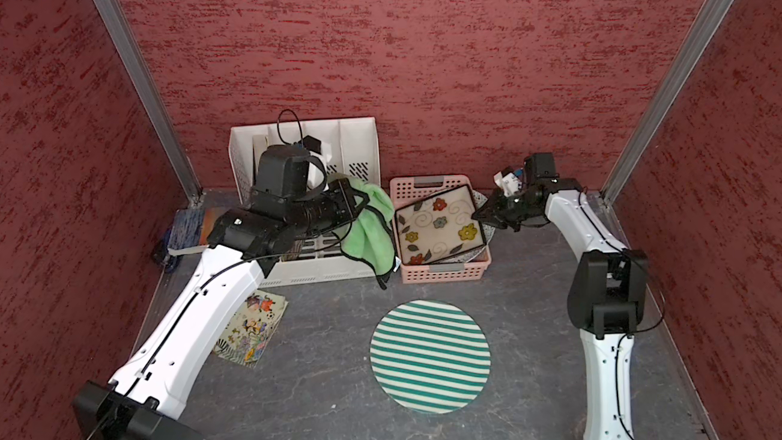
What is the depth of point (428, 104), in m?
1.05
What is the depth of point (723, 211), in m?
0.86
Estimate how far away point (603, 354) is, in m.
0.66
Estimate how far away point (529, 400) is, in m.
0.87
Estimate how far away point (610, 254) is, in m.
0.66
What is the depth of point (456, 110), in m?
1.06
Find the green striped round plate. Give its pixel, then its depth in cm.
(428, 357), 92.4 cm
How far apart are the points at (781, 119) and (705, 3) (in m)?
0.30
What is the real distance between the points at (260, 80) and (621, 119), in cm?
88.8
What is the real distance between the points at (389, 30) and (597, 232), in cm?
57.3
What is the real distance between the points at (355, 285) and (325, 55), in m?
0.52
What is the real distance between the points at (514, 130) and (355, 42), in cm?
45.8
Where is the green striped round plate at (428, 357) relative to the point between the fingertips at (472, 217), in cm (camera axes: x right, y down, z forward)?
-11.9, 30.0, -12.4
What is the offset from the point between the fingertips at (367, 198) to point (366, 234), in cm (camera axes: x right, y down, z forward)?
-0.3, 6.1, 2.3
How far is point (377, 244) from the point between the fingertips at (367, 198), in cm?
8.5
